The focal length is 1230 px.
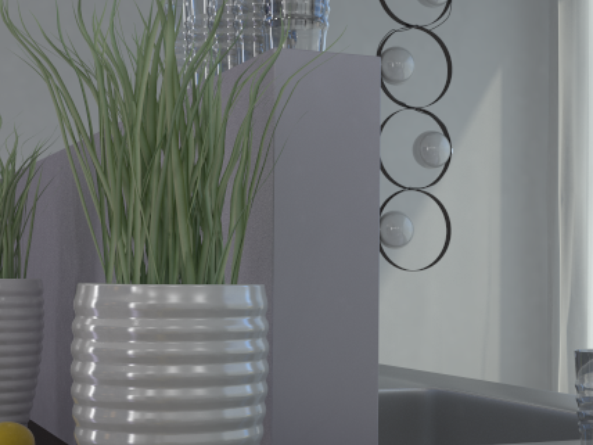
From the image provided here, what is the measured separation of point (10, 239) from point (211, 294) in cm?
91

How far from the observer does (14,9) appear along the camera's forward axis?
435 cm

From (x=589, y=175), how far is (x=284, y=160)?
4.85 m

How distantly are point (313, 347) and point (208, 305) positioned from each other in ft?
0.62

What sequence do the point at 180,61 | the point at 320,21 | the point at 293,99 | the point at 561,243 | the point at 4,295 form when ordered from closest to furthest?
the point at 293,99 < the point at 320,21 < the point at 180,61 < the point at 4,295 < the point at 561,243

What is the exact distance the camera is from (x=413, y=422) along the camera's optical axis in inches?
86.3

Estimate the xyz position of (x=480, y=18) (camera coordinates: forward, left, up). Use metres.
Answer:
(6.01, -0.90, 1.00)

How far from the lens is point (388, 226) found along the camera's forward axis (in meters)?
5.01

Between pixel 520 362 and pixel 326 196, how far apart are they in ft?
16.8

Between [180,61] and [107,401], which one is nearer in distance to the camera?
[107,401]

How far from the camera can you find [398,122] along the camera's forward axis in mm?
5832

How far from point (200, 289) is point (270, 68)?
0.25 m

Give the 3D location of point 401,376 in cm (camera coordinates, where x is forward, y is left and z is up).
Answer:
(241, -21, -30)

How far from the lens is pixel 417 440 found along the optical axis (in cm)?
219

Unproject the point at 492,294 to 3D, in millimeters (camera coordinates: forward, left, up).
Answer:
(5983, -963, -354)

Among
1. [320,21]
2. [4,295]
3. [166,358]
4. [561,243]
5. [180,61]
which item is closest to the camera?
[166,358]

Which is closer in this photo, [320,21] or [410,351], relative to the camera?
[320,21]

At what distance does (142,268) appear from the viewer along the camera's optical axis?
0.93 m

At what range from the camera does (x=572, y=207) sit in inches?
227

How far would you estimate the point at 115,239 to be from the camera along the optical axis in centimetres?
94

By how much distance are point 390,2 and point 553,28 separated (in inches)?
33.5

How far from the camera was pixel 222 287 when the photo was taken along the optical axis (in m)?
0.90

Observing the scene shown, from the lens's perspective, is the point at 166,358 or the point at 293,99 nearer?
the point at 166,358
